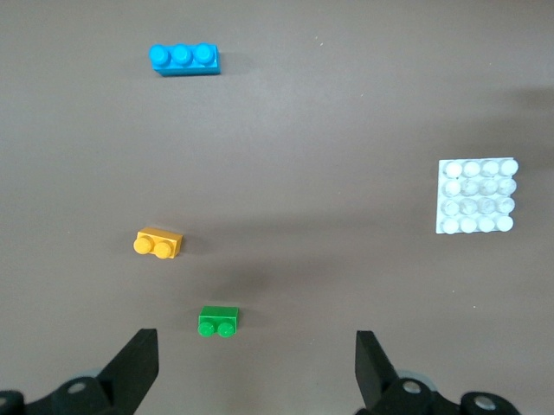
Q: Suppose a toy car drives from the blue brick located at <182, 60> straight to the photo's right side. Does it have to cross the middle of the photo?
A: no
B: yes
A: B
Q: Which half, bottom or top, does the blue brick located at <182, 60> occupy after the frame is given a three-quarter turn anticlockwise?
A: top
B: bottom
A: A
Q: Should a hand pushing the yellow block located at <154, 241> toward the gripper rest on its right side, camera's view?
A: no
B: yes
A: A
